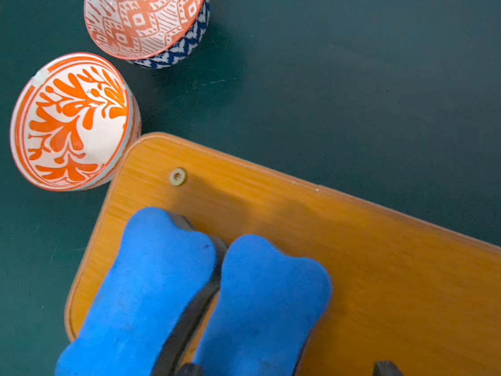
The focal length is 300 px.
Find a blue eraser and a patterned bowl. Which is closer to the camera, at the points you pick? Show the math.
Blue eraser: pixel (276, 289), depth ≈ 9.7 cm
Patterned bowl: pixel (76, 116), depth ≈ 29.1 cm
Depths: 9.7 < 29.1
Closer: blue eraser
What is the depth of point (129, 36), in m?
0.30
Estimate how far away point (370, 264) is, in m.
0.11
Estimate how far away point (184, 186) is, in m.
0.13
